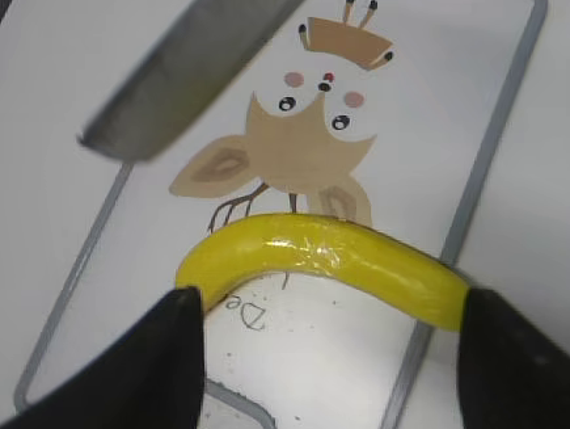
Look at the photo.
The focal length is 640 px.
- deeper of the point at (167, 282) and the point at (135, 358): The point at (167, 282).
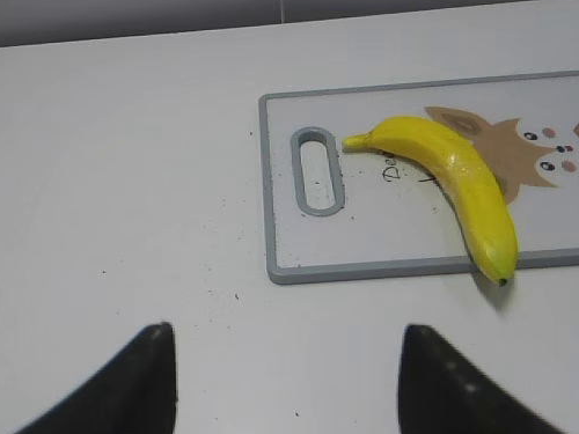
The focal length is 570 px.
- deeper of the point at (70, 223) and the point at (375, 333): The point at (70, 223).
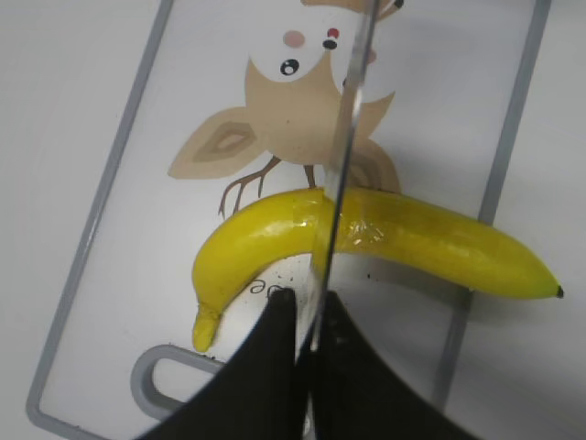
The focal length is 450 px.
- deeper of the point at (5, 18) and the point at (468, 85): The point at (5, 18).
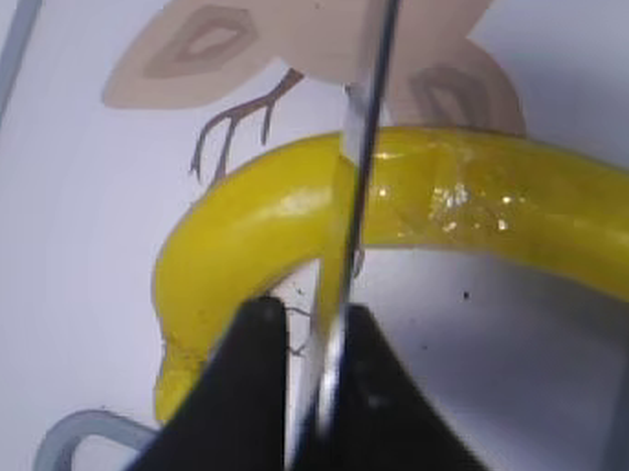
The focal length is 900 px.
- deeper of the point at (584, 231) and the point at (145, 55): The point at (145, 55).
